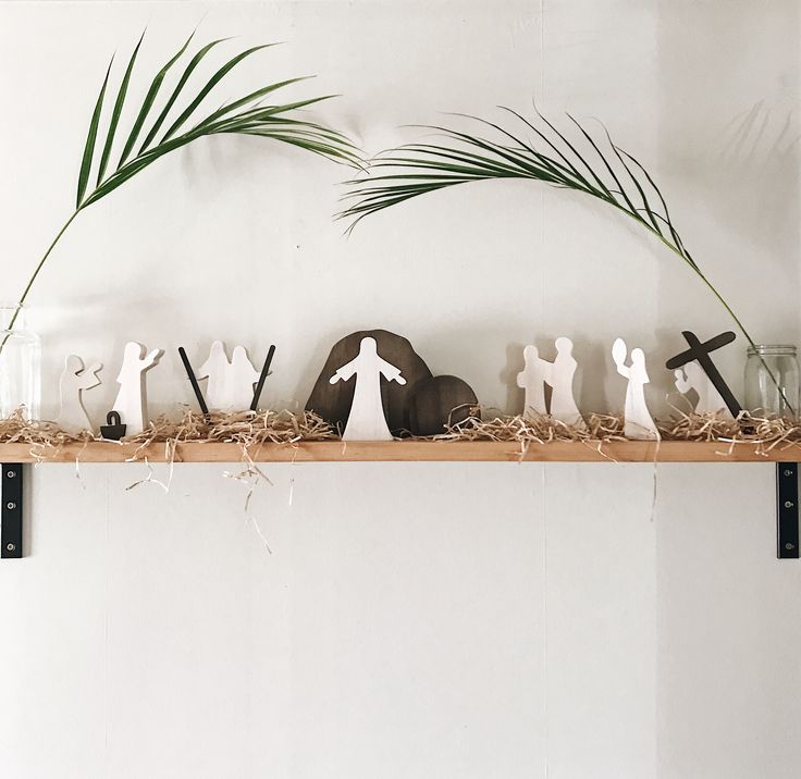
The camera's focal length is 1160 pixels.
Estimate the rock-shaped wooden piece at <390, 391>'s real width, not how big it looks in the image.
0.18 m.
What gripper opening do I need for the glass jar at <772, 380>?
0.08 m.
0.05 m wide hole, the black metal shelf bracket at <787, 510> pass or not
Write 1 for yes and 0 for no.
1
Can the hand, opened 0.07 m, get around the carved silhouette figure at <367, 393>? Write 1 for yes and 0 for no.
0
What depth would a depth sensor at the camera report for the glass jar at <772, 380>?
1.74 m.
